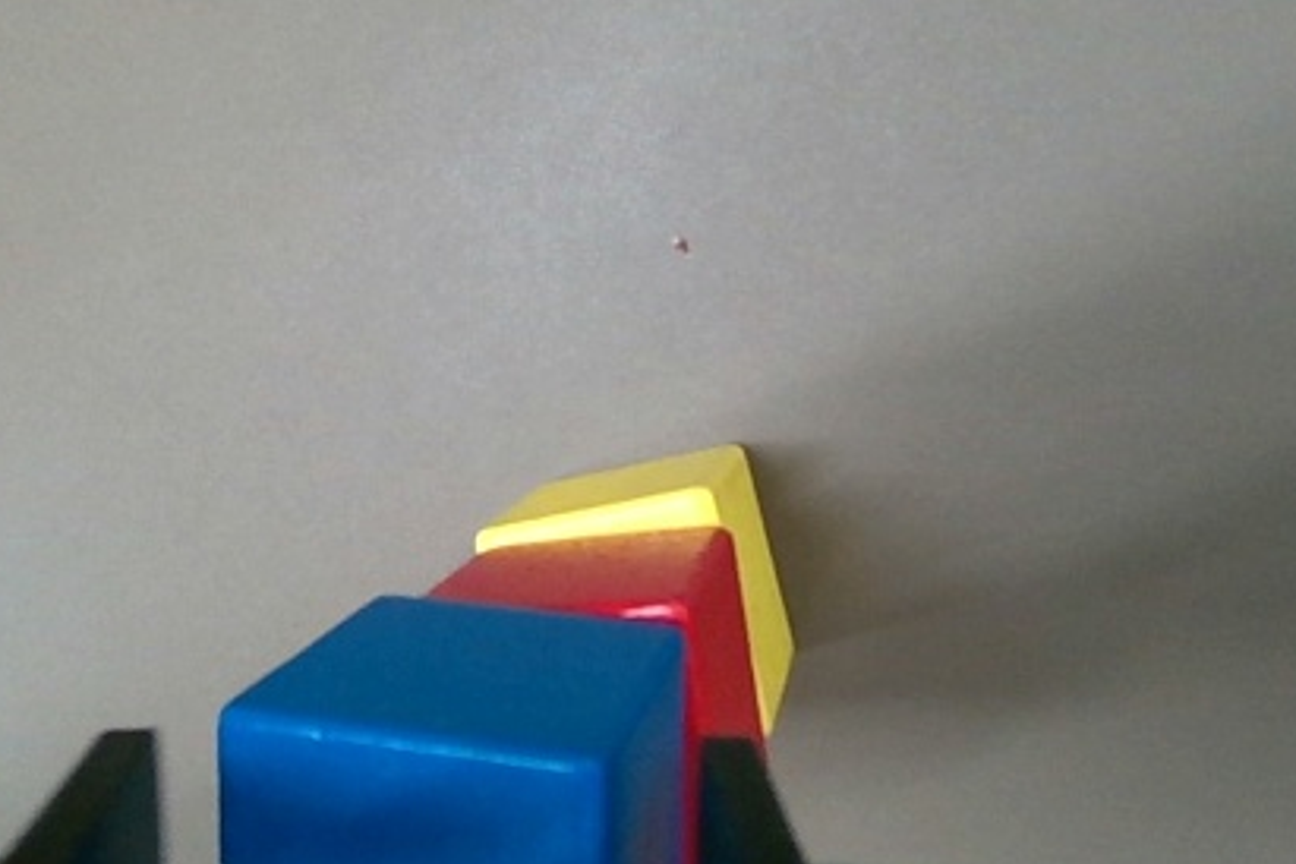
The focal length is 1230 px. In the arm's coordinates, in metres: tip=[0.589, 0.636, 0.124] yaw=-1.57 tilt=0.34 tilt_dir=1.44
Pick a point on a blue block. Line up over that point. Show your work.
Blue block: at (452, 783)
Spot straight below the gripper: (438, 792)
Error right in the picture ≈ 0.015 m
Error up in the picture ≈ 0.015 m
Picture right, in the arm's axes = (cos(yaw), sin(yaw)) = (cos(-1.57), sin(-1.57)) = (0.001, -1.000)
Picture up, in the arm's axes = (-sin(yaw), cos(yaw)) = (1.000, 0.001)
Move = error right × picture right + error up × picture up = 0.015 × (0.001, -1.000) + 0.015 × (1.000, 0.001) = (0.015, -0.015) m
Target = tip + move = (0.589, 0.636) + (0.015, -0.015) = (0.604, 0.621) m
Length of the move = √(0.015² + (-0.015)²) = 0.021 m
Lined up already (within 0.02 m)? 0.021 ≥ 0.02, so no
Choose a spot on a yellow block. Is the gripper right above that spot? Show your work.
Yellow block: at (704, 487)
Spot straight below the gripper: (438, 792)
Error right in the picture ≈ 0.022 m
Error up in the picture ≈ 0.029 m
Picture right, in the arm's axes = (cos(yaw), sin(yaw)) = (cos(-1.57), sin(-1.57)) = (0.001, -1.000)
Picture up, in the arm's axes = (-sin(yaw), cos(yaw)) = (1.000, 0.001)
Move = error right × picture right + error up × picture up = 0.022 × (0.001, -1.000) + 0.029 × (1.000, 0.001) = (0.029, -0.022) m
Target = tip + move = (0.589, 0.636) + (0.029, -0.022) = (0.618, 0.614) m
Length of the move = √(0.029² + (-0.022)²) = 0.036 m
Lined up (within 0.02 m)? 0.036 ≥ 0.02, so no
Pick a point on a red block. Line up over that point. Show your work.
Red block: at (641, 578)
Spot straight below the gripper: (438, 792)
Error right in the picture ≈ 0.020 m
Error up in the picture ≈ 0.022 m
Picture right, in the arm's axes = (cos(yaw), sin(yaw)) = (cos(-1.57), sin(-1.57)) = (0.001, -1.000)
Picture up, in the arm's axes = (-sin(yaw), cos(yaw)) = (1.000, 0.001)
Move = error right × picture right + error up × picture up = 0.020 × (0.001, -1.000) + 0.022 × (1.000, 0.001) = (0.022, -0.020) m
Target = tip + move = (0.589, 0.636) + (0.022, -0.020) = (0.611, 0.616) m
Length of the move = √(0.022² + (-0.020)²) = 0.030 m
Lined up already (within 0.02 m)? 0.030 ≥ 0.02, so no
